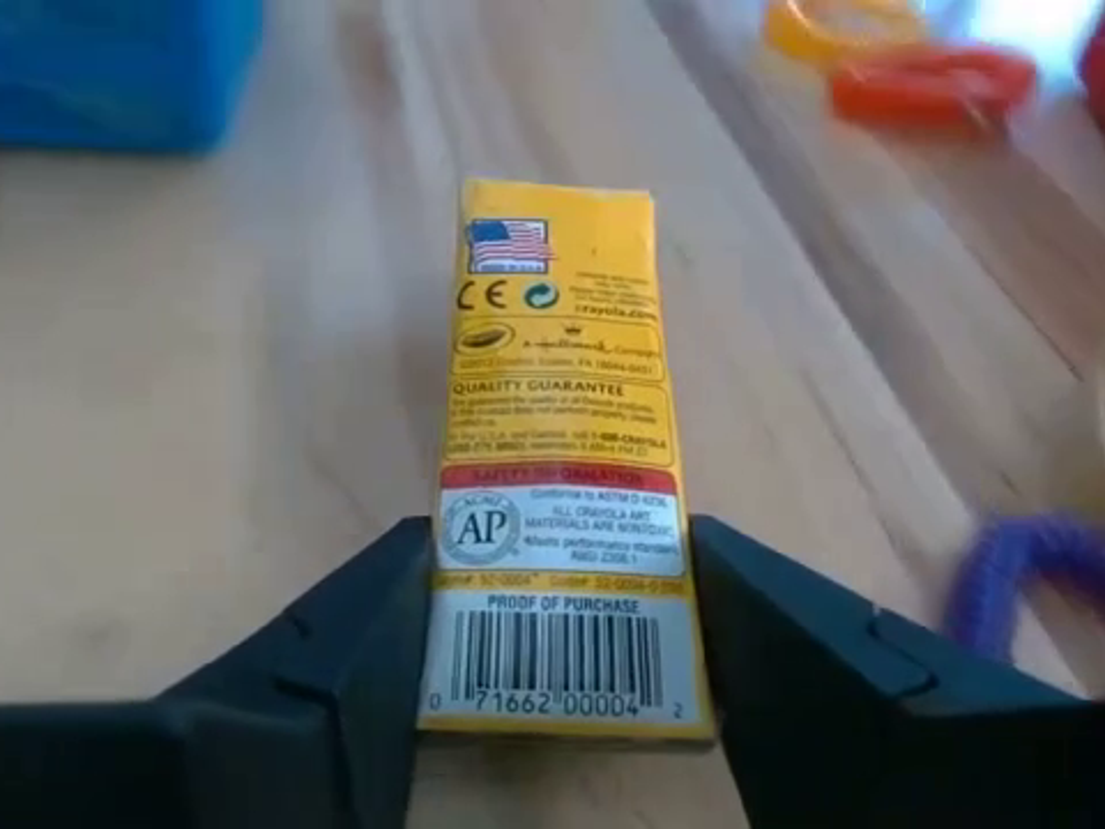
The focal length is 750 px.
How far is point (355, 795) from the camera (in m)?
0.065
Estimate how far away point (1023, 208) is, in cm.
19.8
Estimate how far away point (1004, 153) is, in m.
0.214
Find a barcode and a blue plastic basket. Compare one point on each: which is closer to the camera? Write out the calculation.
Barcode: at (521, 652), depth ~ 9.1 cm
Blue plastic basket: at (65, 72), depth ~ 15.3 cm
Compare the depths: 9.1 < 15.3
Closer: barcode
